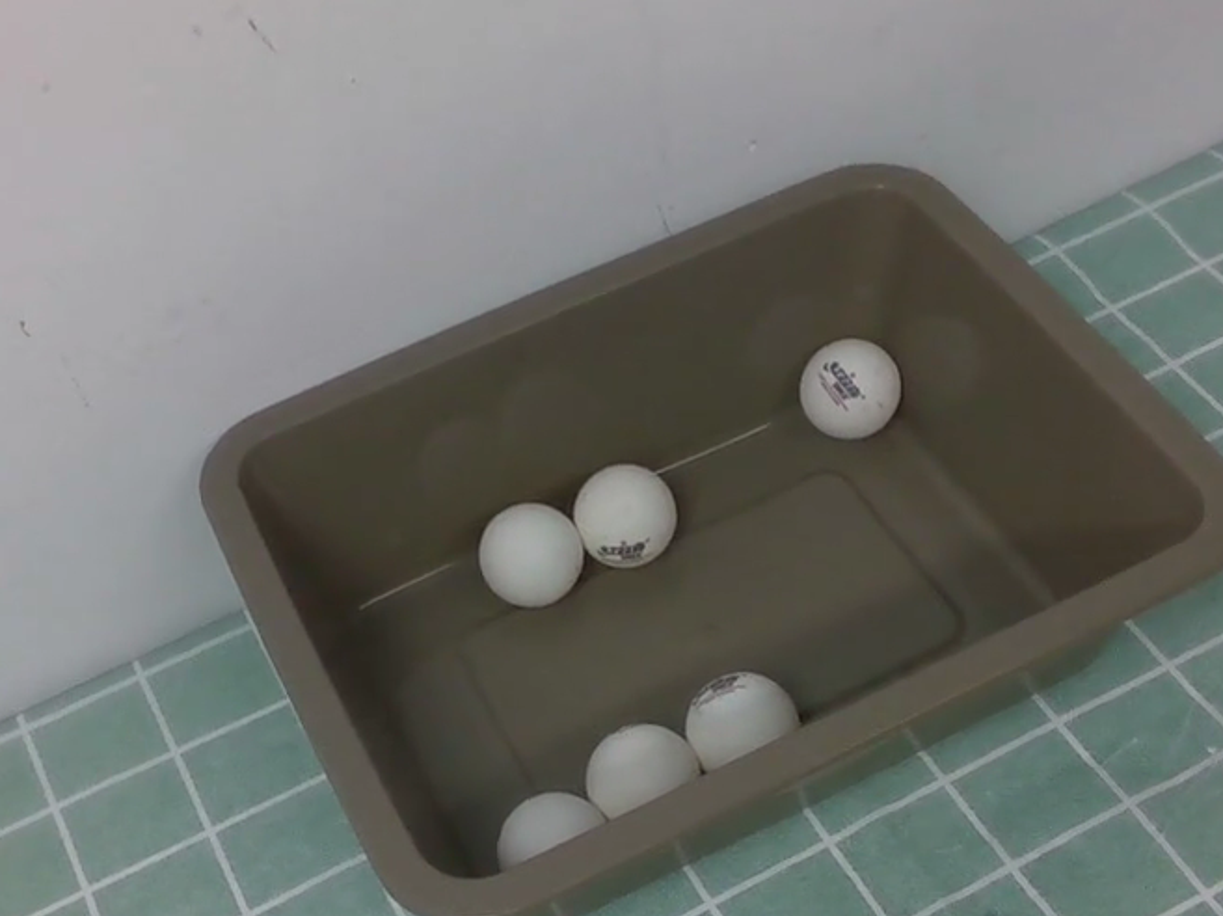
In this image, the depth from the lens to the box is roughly 616 mm.
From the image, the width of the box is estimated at 309 mm.
